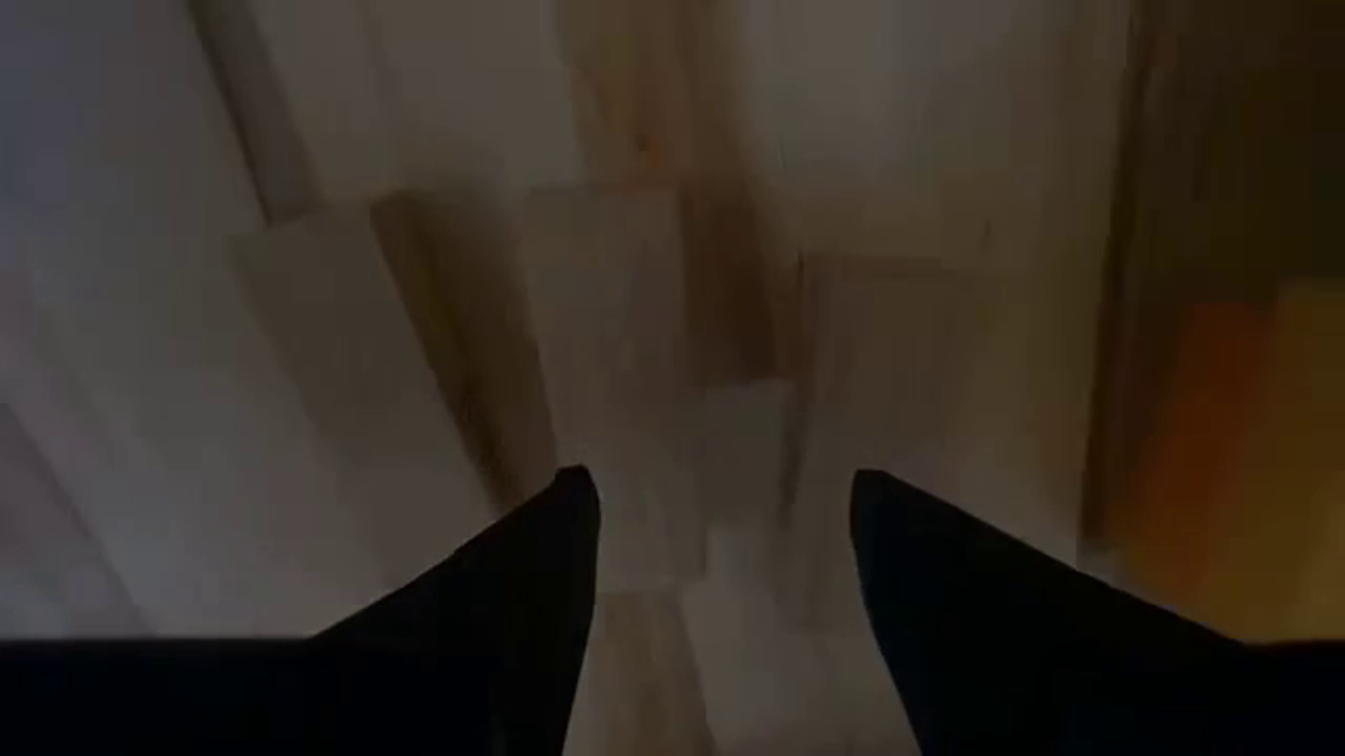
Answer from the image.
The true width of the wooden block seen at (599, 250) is 27 mm.
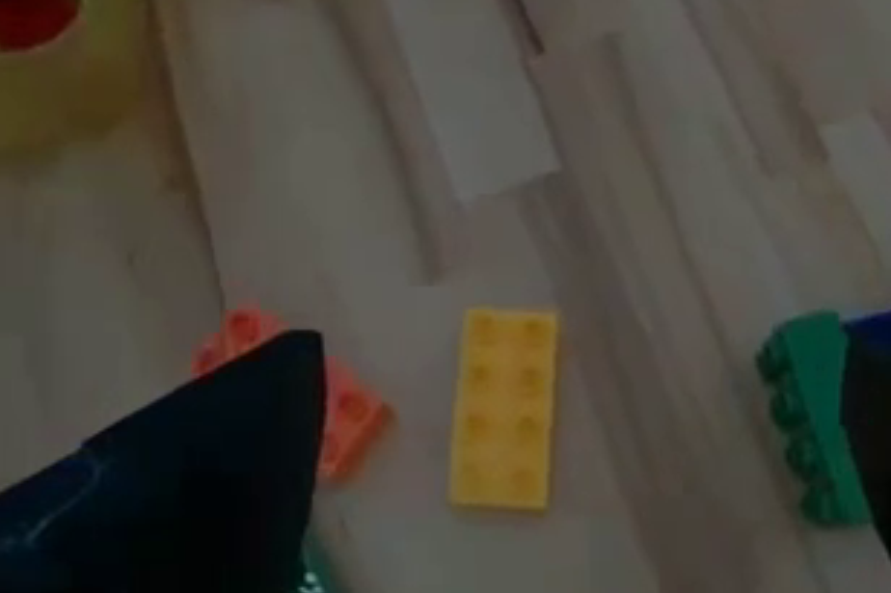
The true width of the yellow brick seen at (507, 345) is 32 mm.
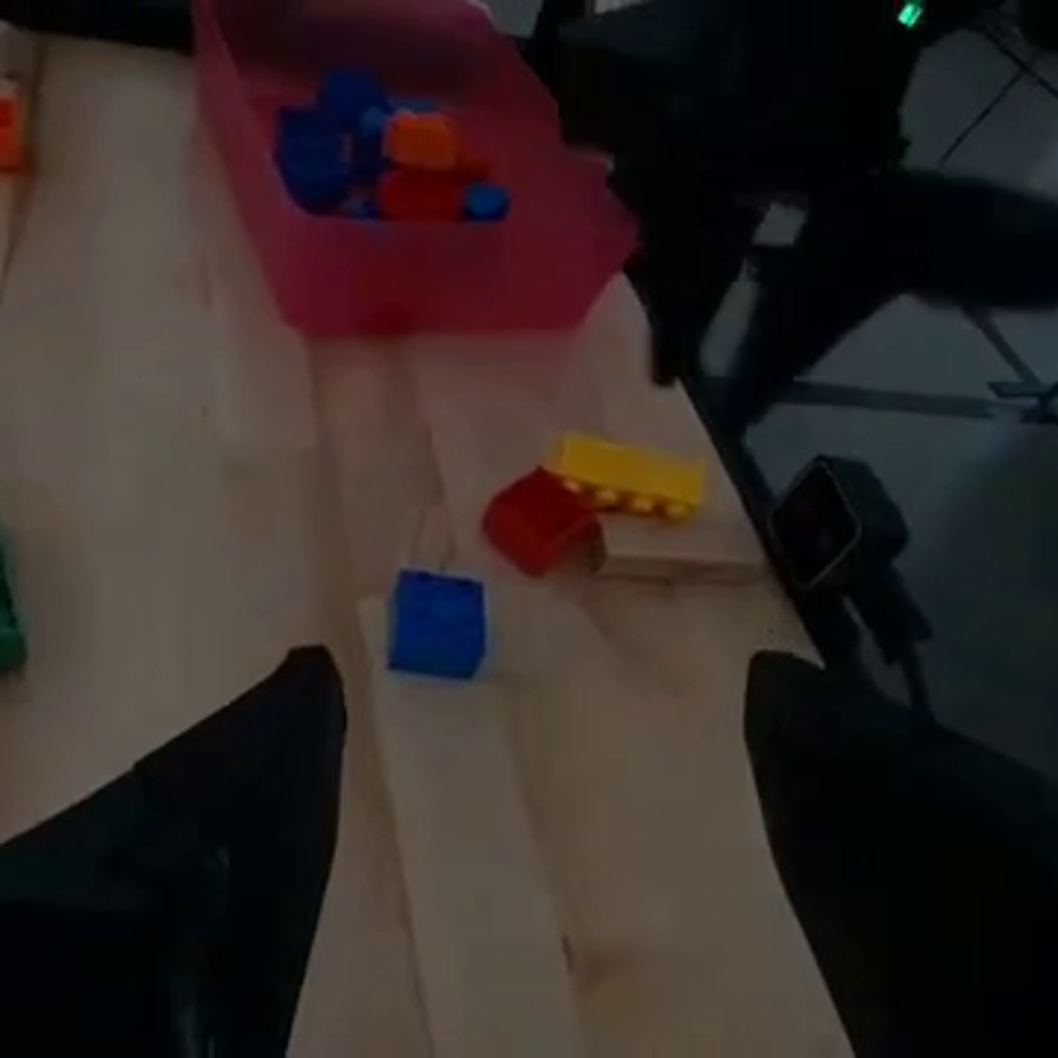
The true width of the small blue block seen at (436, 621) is 35 mm.
